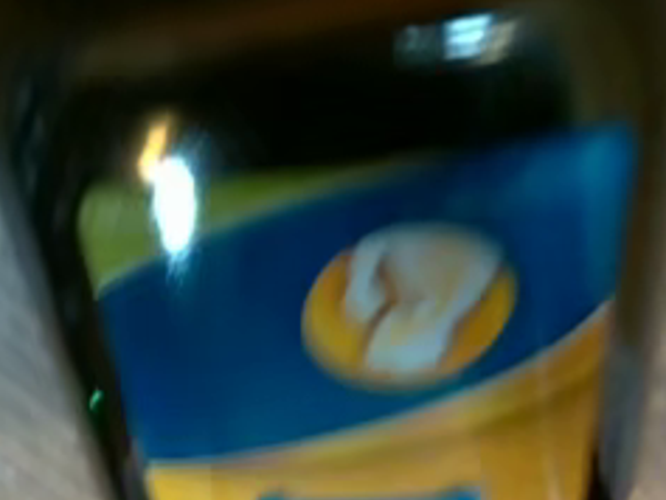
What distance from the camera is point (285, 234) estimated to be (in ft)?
0.23

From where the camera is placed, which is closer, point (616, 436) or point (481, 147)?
point (481, 147)

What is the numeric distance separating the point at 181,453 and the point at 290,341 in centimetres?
1.5

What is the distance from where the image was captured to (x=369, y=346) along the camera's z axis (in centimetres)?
7.5

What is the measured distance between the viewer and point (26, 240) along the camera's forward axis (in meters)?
0.10

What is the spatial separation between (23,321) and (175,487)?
0.121ft

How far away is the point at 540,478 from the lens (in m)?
0.08

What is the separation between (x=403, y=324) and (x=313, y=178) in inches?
0.55

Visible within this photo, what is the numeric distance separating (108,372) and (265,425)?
0.01 m

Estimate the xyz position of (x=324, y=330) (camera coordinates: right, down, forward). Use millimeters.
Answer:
(-1, 6, 74)

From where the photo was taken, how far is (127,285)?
0.07 m

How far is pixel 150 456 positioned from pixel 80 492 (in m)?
0.05

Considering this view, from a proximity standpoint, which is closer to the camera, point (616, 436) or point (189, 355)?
point (189, 355)

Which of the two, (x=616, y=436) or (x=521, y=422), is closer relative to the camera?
(x=521, y=422)

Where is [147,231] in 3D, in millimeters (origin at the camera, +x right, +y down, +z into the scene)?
(-15, -1, 71)

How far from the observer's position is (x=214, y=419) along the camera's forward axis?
77mm

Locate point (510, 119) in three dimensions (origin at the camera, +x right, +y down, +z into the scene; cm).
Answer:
(1.2, -1.0, 7.1)

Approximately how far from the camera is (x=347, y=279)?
0.238 ft

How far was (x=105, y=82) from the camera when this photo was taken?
0.227 ft

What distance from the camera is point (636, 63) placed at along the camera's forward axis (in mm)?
93

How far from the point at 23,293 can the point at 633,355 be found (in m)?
0.07
